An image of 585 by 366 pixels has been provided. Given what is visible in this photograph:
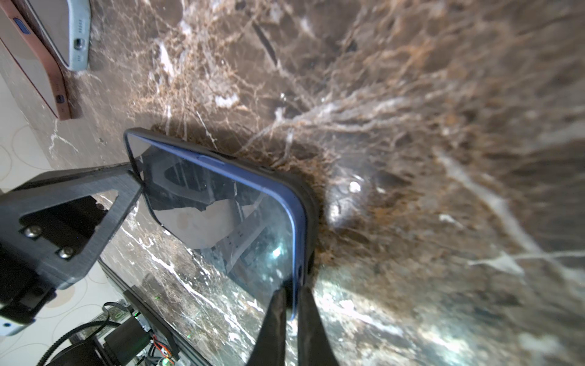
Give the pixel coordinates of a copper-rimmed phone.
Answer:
(41, 69)

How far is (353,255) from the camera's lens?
87 mm

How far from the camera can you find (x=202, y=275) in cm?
18.7

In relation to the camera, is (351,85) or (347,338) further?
(347,338)

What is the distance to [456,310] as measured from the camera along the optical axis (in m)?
0.071

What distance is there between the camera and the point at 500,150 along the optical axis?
0.051 metres

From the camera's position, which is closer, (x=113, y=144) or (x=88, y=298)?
(x=113, y=144)

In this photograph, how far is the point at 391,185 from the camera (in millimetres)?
68

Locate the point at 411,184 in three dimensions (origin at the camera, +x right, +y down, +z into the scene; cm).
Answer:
(3.8, 0.1, 6.5)

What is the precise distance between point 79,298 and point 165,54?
0.782 metres

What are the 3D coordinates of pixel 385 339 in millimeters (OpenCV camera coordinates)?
(42, 67, 93)

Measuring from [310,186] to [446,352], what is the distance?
79 mm

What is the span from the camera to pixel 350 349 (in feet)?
0.359

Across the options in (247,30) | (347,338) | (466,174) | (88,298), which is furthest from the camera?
(88,298)

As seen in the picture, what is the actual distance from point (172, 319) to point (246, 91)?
1.256 feet

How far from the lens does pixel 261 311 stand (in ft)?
0.488

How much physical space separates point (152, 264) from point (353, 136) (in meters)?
0.314

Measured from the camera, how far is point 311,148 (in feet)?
0.261
